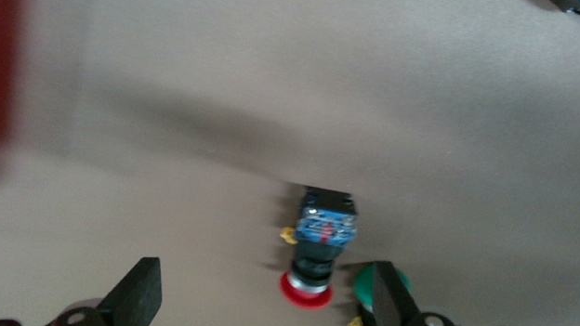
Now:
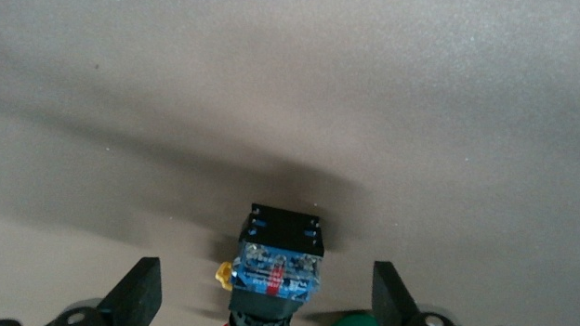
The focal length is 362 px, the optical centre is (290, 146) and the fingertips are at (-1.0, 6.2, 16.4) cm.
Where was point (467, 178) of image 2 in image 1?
[450, 165]
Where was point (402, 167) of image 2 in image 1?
[404, 154]
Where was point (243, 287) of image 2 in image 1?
[305, 238]
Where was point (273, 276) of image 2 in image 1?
[324, 230]
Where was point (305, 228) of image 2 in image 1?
[343, 199]
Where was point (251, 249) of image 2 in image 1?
[310, 212]
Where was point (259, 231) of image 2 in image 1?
[315, 201]
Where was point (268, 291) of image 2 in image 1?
[321, 240]
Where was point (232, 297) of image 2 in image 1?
[297, 246]
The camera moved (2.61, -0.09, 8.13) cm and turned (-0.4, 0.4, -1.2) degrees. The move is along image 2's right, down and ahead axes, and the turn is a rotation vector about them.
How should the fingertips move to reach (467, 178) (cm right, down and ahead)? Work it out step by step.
In image 1: (450, 165)
Lens distortion: small
Corrected for the turn = (450, 165) rotated by (0.4, -0.4, 1.2) degrees = (447, 166)
Disparity in x = 447 - 467 = -20 px
Pixels from centre = 447 - 290 = 157 px
Depth = (focal length * move right - pixels from centre * move ahead) / disparity = (362 * 2.61 - 157 * 8.13) / (-20) = (944.82 - 1276.41) / (-20) = -331.59 / (-20) = 16.6 cm
Right of the camera = (x - centre x) * depth / focal length = (467 - 290) * 16.6 / 362 = 8.1 cm
Down from the camera = (y - centre y) * depth / focal length = (178 - 146) * 16.6 / 362 = 1.5 cm
From the fingertips = (right, down, depth) - fingertips = (8.1, 1.5, 16.6) - (-1.0, 6.2, 16.4) = (9.1, -4.7, 0.2) cm
Would closing now pinch that exact spot? no
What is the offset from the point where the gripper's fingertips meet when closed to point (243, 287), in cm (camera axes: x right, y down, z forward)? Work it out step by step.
In image 1: (305, 238)
Lens distortion: small
Corrected for the turn = (305, 238) rotated by (0.4, -0.4, 1.2) degrees = (301, 236)
Disparity in x = 301 - 243 = 58 px
Pixels from centre = 301 - 290 = 11 px
Depth = (focal length * move right - pixels from centre * move ahead) / disparity = (362 * 2.61 - 11 * 8.13) / 58 = (944.82 - 89.43) / 58 = 855.39 / 58 = 14.7 cm
Right of the camera = (x - centre x) * depth / focal length = (243 - 290) * 14.7 / 362 = -1.9 cm
Down from the camera = (y - centre y) * depth / focal length = (287 - 146) * 14.7 / 362 = 5.7 cm
From the fingertips = (right, down, depth) - fingertips = (-1.9, 5.7, 14.7) - (-1.0, 6.2, 16.4) = (-0.9, -0.5, -1.7) cm
Would closing now pinch that exact spot? yes
